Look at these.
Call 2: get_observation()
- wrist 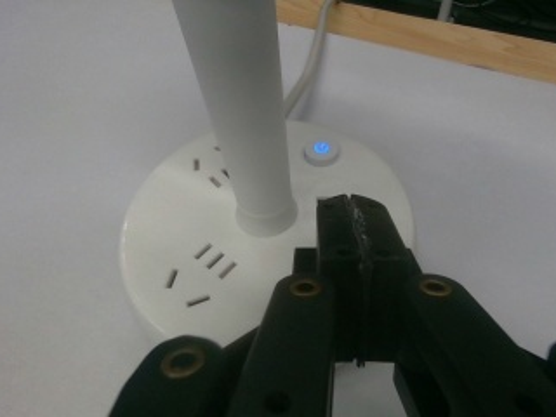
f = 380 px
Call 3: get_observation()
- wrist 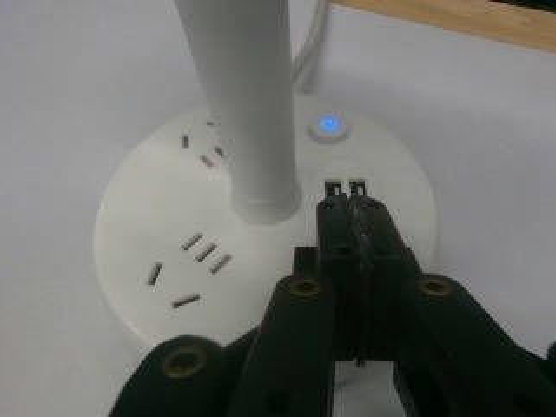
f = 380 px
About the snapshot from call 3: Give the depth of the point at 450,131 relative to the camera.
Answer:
19 cm
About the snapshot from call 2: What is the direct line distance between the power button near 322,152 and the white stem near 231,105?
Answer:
7 cm
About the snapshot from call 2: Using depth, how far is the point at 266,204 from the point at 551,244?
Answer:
14 cm
